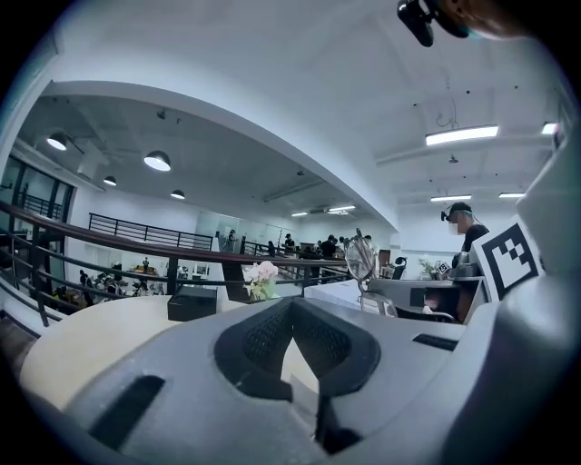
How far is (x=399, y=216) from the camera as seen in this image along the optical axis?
429.0 centimetres

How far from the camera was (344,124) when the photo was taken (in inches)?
83.37

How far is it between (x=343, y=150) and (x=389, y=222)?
269.7cm

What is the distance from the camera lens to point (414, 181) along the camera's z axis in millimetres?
3259

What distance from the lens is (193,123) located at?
210.5 cm

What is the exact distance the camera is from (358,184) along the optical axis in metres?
2.228

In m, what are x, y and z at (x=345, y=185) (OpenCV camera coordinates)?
(0.867, -0.692, 1.997)

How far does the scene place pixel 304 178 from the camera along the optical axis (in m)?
4.171

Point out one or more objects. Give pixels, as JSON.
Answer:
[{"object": "glasses", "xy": [361, 258]}]

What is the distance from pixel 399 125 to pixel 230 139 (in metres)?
3.677

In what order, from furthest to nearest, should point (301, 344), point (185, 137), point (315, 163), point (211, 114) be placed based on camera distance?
point (185, 137), point (315, 163), point (211, 114), point (301, 344)

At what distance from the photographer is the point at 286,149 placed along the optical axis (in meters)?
1.369

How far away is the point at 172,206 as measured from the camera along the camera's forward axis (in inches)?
169.12

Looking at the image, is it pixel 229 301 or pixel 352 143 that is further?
pixel 352 143

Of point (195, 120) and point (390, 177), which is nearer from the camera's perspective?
point (195, 120)

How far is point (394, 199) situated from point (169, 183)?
25.381 ft

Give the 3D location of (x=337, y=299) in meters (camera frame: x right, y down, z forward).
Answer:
(0.383, 0.560, 1.007)

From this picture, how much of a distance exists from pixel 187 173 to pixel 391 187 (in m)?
6.927
